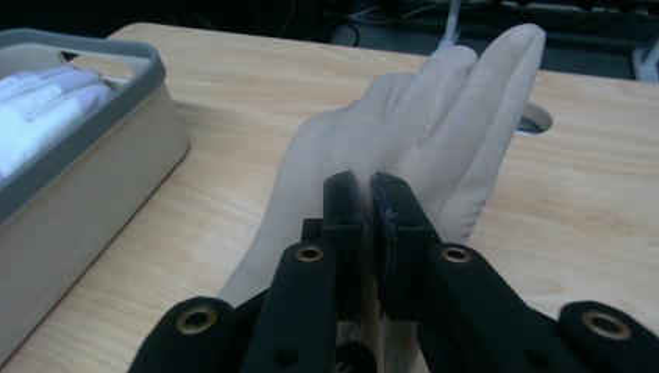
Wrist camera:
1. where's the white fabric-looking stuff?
inside the bin on the left
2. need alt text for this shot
A wrist-camera view of a black two-jaw gripper over a beige glove on a light wooden tabletop, with a storage bin to the left.
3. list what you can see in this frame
A black gripper, a beige glove, a grey-rimmed bin with white material inside, a wooden table and some cables behind it.
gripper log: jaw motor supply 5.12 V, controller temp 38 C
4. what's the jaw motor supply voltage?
The jaw motor supply is 5.12 V.
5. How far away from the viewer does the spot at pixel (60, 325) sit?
0.212 m
